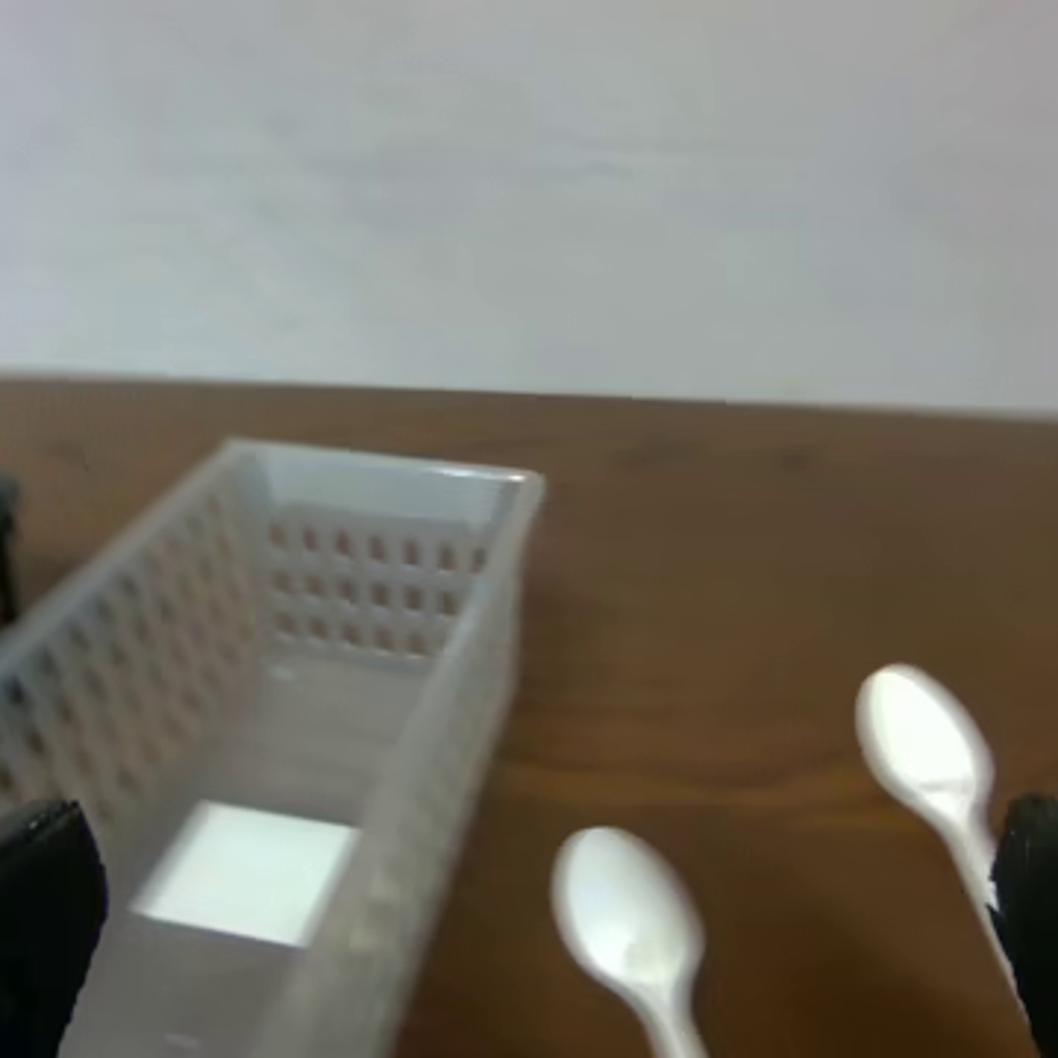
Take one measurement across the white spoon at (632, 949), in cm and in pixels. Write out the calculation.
Real size ≈ 3.7 cm
Edge pixels: (591, 974), (694, 912)
Size in the image = sqrt((694 - 591)^2 + (974 - 912)^2) = 120 px
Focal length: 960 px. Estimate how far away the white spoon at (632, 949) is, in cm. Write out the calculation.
Depth = focal length * real size / size in the image = 960 * 3.7 / 120 = 29.6 cm
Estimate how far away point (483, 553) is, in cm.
34.2
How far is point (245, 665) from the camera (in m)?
0.369
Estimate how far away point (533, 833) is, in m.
0.313
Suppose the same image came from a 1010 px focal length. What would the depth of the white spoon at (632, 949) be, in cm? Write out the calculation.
Depth = focal length * real size / size in the image = 1010 * 3.7 / 120 = 31.1 cm
